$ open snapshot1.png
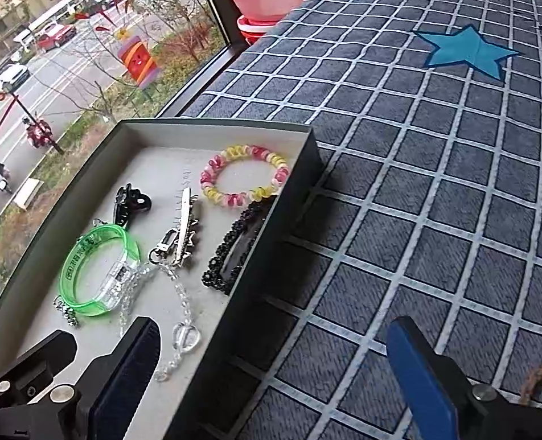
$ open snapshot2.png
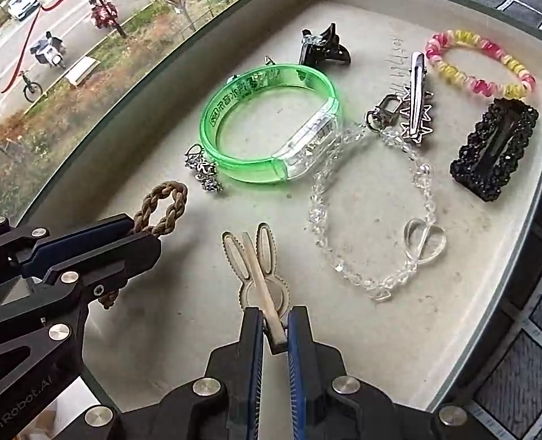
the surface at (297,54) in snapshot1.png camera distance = 0.37 m.
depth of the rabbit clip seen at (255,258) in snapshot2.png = 0.14 m.
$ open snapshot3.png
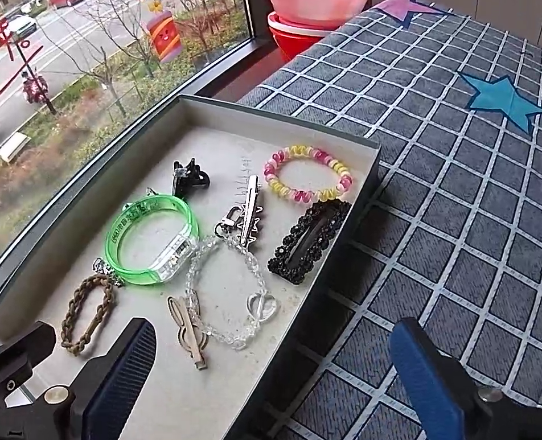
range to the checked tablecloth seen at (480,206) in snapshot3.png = 0.26 m.
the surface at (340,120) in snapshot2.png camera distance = 0.17 m.
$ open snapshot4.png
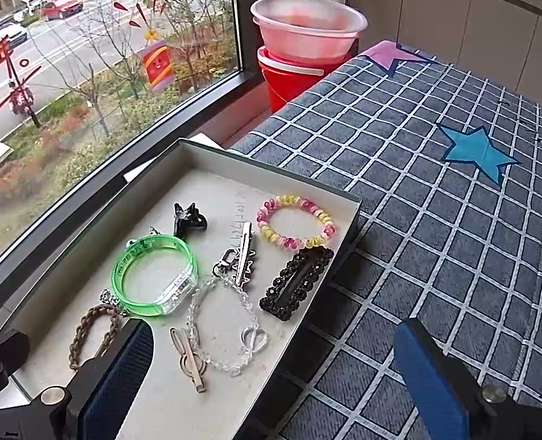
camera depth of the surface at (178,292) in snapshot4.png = 0.27 m.
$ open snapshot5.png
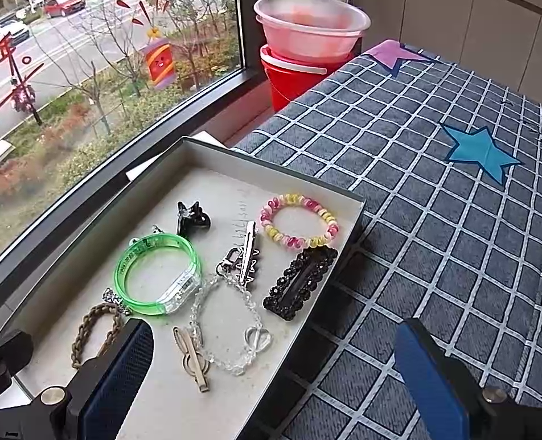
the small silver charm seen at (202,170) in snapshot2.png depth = 0.18 m.
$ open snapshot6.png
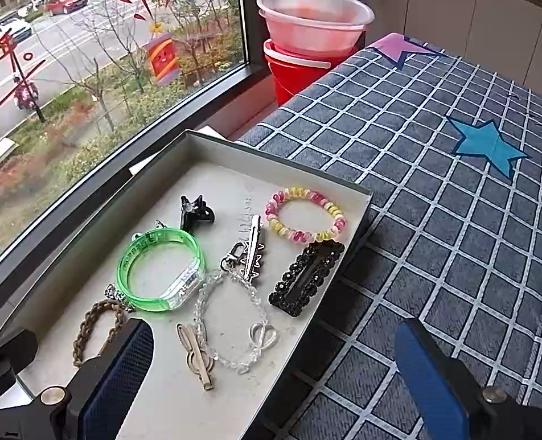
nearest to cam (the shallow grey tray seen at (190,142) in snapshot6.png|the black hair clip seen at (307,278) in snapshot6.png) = The black hair clip.
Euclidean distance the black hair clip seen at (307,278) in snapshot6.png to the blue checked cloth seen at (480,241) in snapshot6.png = 0.18 m.
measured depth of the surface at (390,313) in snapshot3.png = 0.22 m.
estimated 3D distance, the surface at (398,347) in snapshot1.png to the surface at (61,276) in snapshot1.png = 0.26 m.
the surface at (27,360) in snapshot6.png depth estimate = 0.12 m.
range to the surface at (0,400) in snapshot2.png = 0.06 m.
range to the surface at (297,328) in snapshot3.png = 0.20 m.
